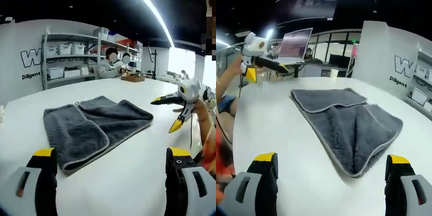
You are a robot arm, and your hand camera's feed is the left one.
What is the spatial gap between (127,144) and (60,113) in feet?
0.972

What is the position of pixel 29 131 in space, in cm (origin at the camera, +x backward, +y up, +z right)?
(-27.7, -9.3, -31.3)

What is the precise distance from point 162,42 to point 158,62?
1.353m

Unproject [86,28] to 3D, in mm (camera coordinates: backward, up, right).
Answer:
(-2341, 2697, -749)

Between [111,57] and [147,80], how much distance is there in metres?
0.826

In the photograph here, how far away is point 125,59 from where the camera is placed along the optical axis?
2.010 meters

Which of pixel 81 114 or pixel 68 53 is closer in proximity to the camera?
pixel 81 114

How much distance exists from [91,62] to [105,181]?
134.14 inches

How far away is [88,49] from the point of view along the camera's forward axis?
276.7cm

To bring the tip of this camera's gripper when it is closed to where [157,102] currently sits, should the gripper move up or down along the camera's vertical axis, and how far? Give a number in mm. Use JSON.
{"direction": "up", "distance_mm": 71}

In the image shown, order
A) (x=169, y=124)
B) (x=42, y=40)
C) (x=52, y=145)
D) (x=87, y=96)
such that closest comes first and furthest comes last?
(x=52, y=145), (x=169, y=124), (x=87, y=96), (x=42, y=40)

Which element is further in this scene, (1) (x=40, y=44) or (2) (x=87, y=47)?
(2) (x=87, y=47)

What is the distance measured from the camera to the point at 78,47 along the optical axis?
1.913m

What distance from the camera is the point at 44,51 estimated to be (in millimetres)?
1366

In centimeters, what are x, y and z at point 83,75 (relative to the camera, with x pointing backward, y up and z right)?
(-248.5, 90.5, -67.3)

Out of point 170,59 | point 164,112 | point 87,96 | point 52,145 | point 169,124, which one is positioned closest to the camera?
point 52,145

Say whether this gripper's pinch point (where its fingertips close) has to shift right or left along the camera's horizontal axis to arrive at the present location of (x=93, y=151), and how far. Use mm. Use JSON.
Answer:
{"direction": "left", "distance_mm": 38}

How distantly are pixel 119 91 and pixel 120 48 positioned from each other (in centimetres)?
373.5

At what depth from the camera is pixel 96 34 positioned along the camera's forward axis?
2339mm

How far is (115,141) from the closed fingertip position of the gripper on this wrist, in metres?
0.150

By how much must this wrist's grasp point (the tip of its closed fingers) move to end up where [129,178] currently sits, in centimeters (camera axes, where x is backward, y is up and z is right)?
(-4.0, -10.4, 4.5)

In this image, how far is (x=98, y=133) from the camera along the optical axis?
281 mm

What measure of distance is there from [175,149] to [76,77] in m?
2.560

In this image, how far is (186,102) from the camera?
0.247 meters

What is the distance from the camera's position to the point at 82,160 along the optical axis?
0.188m

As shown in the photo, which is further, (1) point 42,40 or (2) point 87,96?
(1) point 42,40

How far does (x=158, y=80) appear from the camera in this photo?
2726 mm
